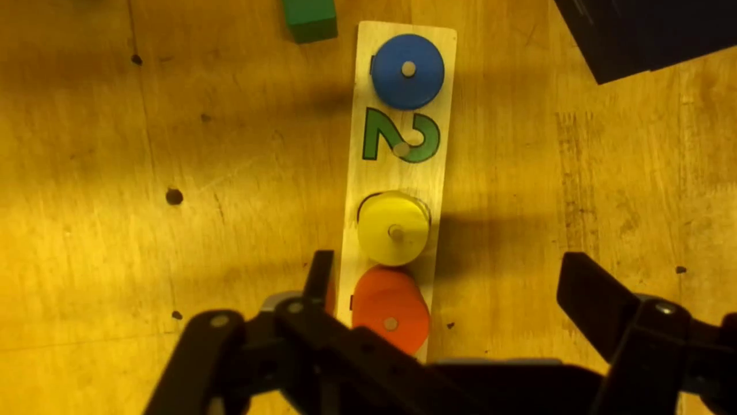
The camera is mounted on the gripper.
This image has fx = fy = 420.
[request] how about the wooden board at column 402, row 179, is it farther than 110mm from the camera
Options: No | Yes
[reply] Yes
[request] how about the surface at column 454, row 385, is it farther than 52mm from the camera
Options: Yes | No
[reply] Yes
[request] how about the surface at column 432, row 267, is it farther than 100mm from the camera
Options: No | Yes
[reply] Yes
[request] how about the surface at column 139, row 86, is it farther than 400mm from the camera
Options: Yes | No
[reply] No
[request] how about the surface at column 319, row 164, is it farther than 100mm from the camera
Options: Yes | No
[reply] Yes
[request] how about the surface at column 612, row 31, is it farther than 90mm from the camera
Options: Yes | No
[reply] Yes
